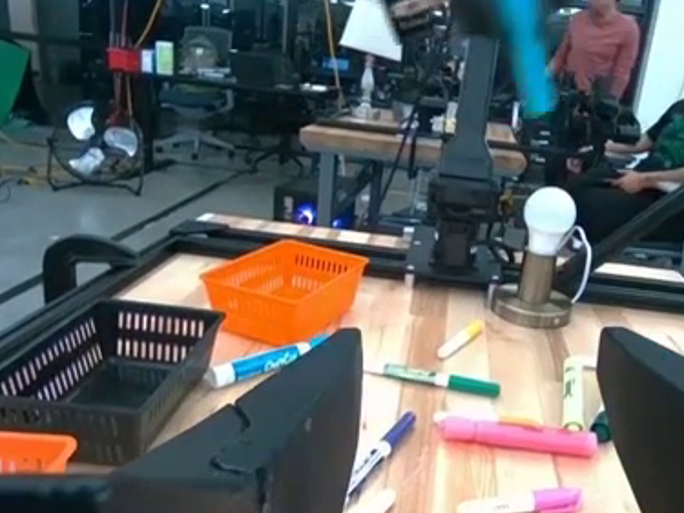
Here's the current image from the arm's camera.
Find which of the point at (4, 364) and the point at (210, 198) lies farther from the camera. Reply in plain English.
The farther one is the point at (210, 198).
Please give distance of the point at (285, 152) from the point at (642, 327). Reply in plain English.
It comes to 4.23 m.
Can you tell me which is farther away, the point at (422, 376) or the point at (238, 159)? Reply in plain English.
My answer is the point at (238, 159).
